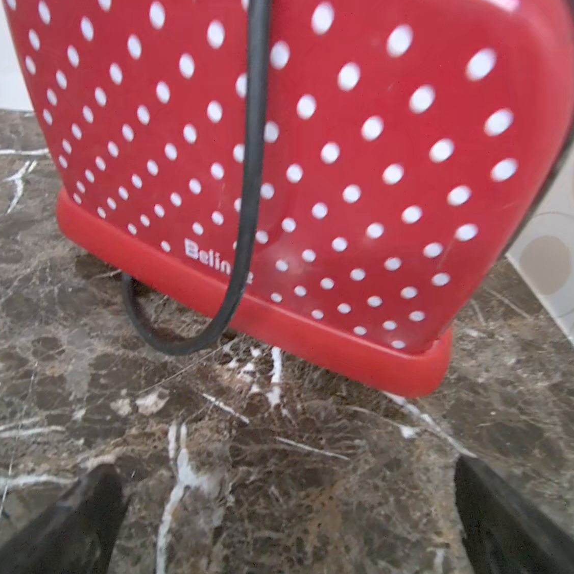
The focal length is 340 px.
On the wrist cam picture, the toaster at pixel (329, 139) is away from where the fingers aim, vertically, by 7.6 cm up.
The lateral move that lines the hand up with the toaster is 1.4 cm to the right.
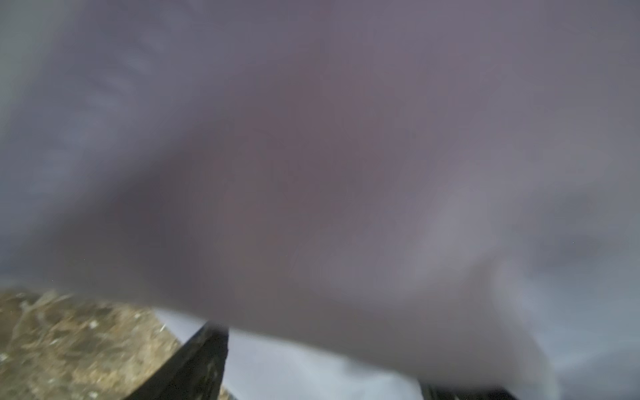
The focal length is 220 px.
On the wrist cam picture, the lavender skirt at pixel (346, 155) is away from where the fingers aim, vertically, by 6.0 cm up.
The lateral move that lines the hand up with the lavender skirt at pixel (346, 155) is 1.1 cm to the right.
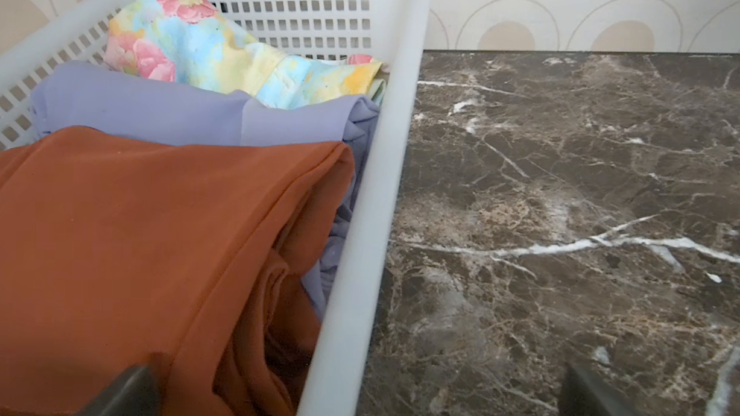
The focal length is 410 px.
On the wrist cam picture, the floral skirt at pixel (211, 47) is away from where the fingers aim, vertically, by 2.3 cm up.
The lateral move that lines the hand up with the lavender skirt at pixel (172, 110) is 10.6 cm to the left.
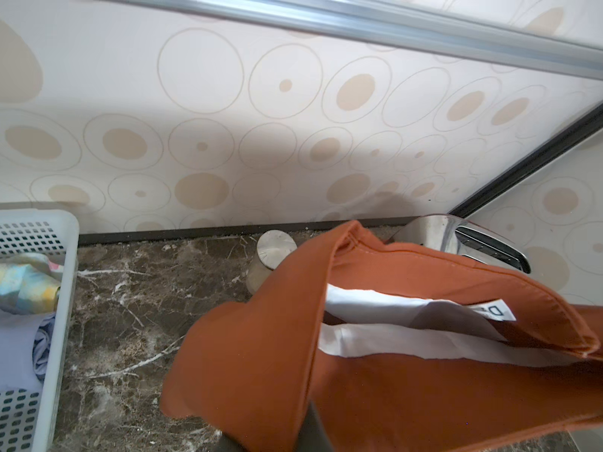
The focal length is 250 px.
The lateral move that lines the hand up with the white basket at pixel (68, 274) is 29.6 cm to the left.
